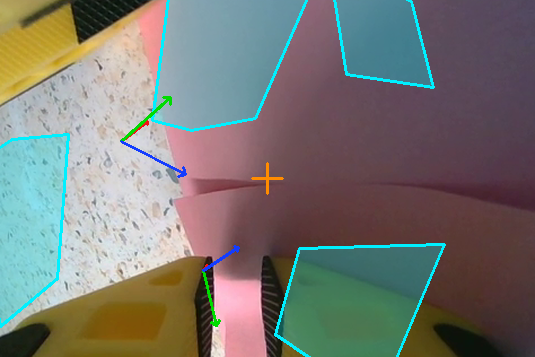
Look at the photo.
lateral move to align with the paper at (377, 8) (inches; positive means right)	0.8
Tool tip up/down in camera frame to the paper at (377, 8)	up
